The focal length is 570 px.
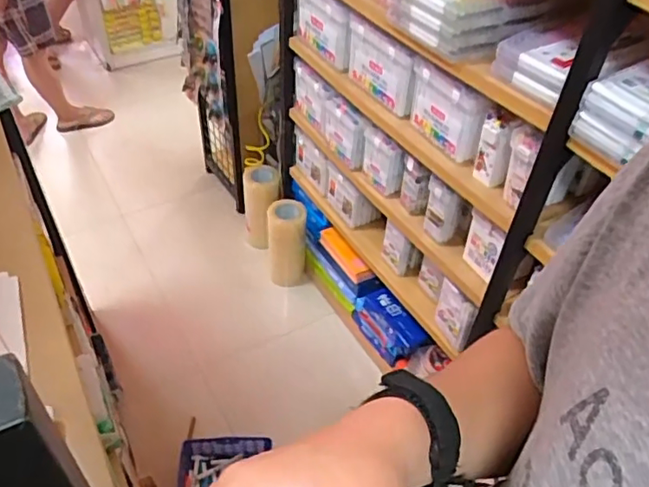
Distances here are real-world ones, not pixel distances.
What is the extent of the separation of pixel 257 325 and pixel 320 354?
0.225m

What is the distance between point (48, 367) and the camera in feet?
1.503

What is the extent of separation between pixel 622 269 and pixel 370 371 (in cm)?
151.4

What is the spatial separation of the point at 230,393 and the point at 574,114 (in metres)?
1.224

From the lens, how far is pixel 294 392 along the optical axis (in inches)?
67.83

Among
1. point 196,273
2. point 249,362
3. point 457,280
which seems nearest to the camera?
point 457,280

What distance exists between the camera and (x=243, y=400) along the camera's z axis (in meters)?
1.686

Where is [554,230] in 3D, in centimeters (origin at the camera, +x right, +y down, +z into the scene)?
(40.3, -2.2, 103.7)

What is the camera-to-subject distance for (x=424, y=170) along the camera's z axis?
1334 mm

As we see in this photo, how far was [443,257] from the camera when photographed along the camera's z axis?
1.380 meters

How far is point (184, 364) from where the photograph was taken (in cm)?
171.9

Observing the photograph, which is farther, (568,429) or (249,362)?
(249,362)

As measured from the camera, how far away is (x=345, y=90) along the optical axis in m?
1.502

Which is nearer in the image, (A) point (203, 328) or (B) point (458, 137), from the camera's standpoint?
(B) point (458, 137)

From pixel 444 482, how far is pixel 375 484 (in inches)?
3.39

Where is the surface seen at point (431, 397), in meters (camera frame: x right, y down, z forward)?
(0.060, 0.086, 0.326)

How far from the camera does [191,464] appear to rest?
1530mm

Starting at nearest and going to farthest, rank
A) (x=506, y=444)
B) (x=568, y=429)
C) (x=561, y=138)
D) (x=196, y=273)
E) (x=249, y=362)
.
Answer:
(x=568, y=429)
(x=506, y=444)
(x=561, y=138)
(x=249, y=362)
(x=196, y=273)

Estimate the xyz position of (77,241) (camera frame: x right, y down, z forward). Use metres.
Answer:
(-0.847, -0.007, 1.921)

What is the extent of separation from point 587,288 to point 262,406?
4.803 ft

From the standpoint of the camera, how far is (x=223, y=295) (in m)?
1.933

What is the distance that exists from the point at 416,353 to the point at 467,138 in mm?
678

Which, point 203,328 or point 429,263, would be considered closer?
point 429,263
